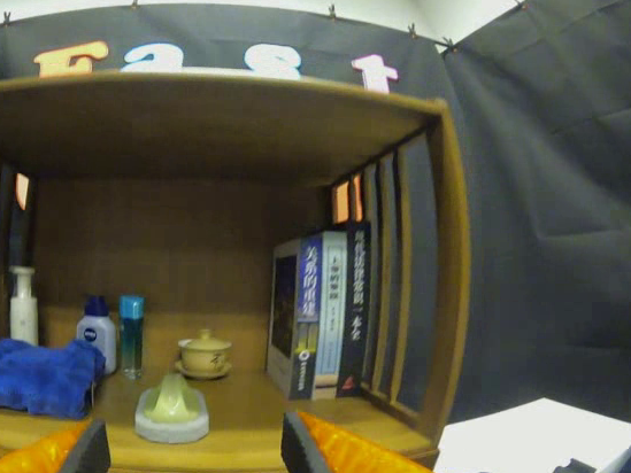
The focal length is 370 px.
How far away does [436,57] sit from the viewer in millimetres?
1541

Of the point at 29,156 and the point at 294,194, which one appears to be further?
the point at 294,194

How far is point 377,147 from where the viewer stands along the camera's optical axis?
484 millimetres

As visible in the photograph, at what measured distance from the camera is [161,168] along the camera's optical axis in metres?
0.548

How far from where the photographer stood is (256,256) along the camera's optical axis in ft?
2.125

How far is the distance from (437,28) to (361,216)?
2.012 metres

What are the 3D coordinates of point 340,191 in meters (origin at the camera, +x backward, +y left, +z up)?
(-0.661, -0.048, 0.092)

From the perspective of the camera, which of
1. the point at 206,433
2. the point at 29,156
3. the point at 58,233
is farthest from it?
the point at 58,233

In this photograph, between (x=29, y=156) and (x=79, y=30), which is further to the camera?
(x=79, y=30)

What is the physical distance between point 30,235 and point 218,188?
36.5 cm

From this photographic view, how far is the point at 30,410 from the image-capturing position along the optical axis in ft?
0.860

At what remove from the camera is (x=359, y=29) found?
1472 mm

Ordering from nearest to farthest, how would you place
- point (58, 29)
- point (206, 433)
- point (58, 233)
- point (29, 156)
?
point (206, 433)
point (29, 156)
point (58, 233)
point (58, 29)

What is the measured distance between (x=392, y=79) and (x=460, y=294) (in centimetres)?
139.9

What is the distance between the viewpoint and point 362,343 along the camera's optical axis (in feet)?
1.574

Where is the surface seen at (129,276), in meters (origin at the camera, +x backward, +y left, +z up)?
(-0.575, 0.317, -0.078)

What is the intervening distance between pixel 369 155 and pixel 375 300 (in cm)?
22.9

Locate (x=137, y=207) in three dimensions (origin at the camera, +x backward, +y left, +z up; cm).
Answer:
(-59.6, 30.9, 6.3)

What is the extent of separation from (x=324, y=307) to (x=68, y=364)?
1.093 ft

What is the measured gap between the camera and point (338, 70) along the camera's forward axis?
136.7 centimetres

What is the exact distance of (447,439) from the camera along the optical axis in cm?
55.0

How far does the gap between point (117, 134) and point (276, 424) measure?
0.445 meters
